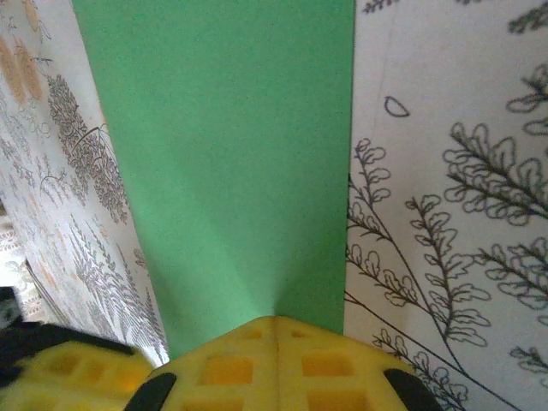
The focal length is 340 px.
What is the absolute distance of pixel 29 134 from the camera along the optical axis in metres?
0.220

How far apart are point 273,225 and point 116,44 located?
74mm

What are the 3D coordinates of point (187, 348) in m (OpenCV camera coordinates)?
(-0.041, 0.066, 0.153)

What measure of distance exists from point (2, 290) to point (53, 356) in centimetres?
5.3

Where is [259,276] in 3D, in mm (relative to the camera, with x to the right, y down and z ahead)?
(-5, 19, 91)

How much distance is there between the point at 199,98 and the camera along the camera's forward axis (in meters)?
0.082

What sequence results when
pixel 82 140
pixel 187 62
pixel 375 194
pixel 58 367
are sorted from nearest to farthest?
pixel 375 194, pixel 187 62, pixel 58 367, pixel 82 140

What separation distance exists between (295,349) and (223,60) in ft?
0.208

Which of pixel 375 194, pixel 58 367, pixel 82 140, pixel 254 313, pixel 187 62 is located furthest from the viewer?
pixel 82 140

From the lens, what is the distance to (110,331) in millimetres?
269

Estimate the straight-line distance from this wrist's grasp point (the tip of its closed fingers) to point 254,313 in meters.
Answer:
0.011

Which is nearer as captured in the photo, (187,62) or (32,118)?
(187,62)

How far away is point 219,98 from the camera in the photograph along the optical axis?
0.077 m

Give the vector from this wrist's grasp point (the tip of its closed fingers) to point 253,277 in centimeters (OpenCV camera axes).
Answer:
(-0.7, -1.5, 0.0)

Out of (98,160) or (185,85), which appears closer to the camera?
(185,85)

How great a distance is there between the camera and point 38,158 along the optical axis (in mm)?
227

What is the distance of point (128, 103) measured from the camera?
0.354ft

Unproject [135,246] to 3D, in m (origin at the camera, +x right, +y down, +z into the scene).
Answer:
(-0.064, 0.019, 0.152)

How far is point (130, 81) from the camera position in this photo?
0.102 metres

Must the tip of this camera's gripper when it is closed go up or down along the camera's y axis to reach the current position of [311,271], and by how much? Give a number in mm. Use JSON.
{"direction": "up", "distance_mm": 20}

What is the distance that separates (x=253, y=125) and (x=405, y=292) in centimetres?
4.5

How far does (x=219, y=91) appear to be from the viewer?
0.249 ft

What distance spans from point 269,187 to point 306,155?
1.4 centimetres

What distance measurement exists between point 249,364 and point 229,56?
2.56 inches

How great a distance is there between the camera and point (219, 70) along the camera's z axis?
2.89 inches

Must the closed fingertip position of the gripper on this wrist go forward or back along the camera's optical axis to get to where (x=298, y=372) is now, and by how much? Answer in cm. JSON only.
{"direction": "back", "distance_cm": 3.1}

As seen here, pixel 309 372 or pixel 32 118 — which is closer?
pixel 309 372
